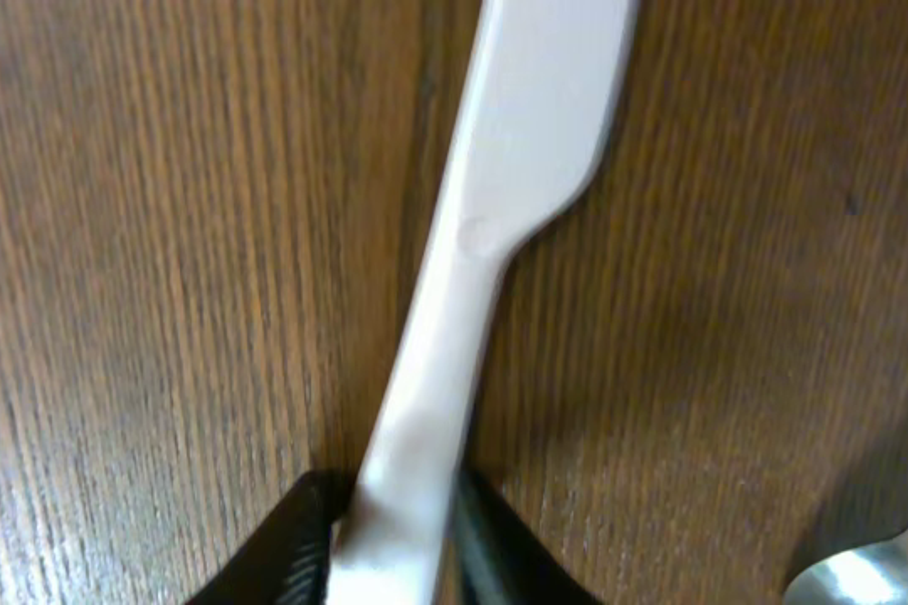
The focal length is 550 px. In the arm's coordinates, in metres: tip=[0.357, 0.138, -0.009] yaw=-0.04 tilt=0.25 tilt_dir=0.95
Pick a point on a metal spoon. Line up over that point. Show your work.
Metal spoon: pixel (878, 572)
Spot straight below the gripper: (390, 495)
Gap right in the picture ≈ 0.103 m
Gap up in the picture ≈ -0.025 m
Picture right, in the arm's axes = (cos(yaw), sin(yaw)) = (cos(-0.04), sin(-0.04)) = (0.999, -0.040)
Picture up, in the arm's axes = (-sin(yaw), cos(yaw)) = (0.040, 0.999)
Move = gap right · picture right + gap up · picture up = 0.103 · (0.999, -0.040) + (-0.025) · (0.040, 0.999) = (0.102, -0.029) m
New position = tip + move = (0.357, 0.138) + (0.102, -0.029) = (0.459, 0.109) m
Distance to move = √(0.102² + (-0.029)²) = 0.106 m
Lined up before moving (within 0.02 m)? 0.106 ≥ 0.02, so no
